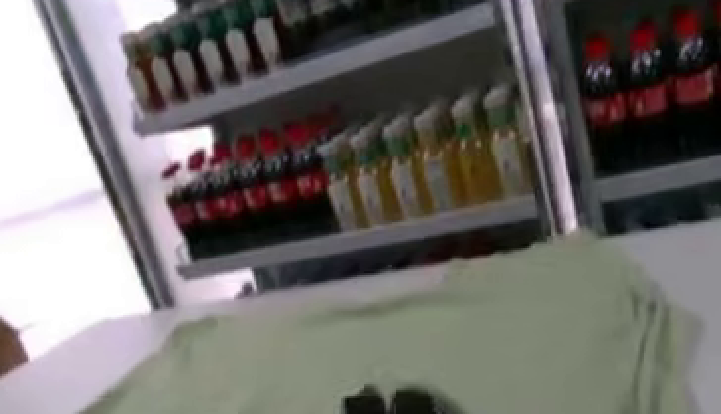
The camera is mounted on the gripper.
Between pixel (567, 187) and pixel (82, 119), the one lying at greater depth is pixel (82, 119).
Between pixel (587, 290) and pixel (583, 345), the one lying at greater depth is pixel (587, 290).
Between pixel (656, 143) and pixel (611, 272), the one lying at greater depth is pixel (656, 143).
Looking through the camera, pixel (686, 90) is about 1.123 meters away.
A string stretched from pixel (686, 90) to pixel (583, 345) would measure 0.796 meters.
